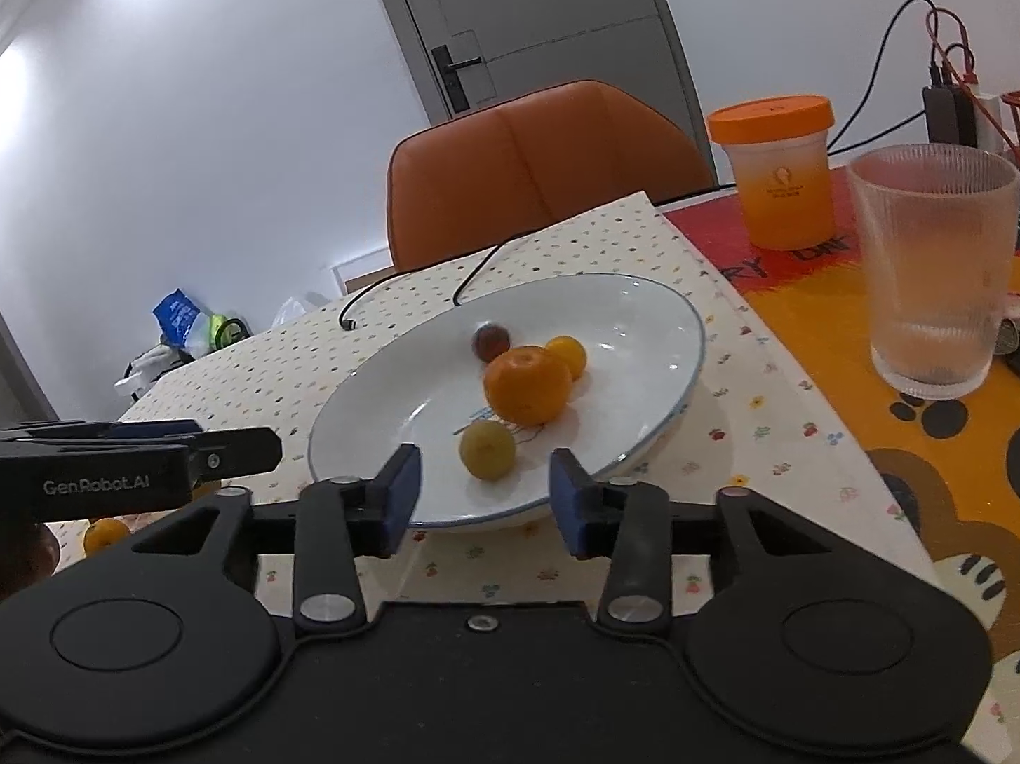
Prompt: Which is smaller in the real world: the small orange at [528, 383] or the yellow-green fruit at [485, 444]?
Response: yellow-green fruit

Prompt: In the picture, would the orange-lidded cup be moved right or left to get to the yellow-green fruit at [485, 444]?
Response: left

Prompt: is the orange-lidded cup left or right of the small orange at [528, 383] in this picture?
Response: right

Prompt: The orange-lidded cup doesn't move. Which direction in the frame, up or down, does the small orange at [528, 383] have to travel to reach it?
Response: up

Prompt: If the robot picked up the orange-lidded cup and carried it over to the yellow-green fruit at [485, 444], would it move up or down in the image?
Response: down

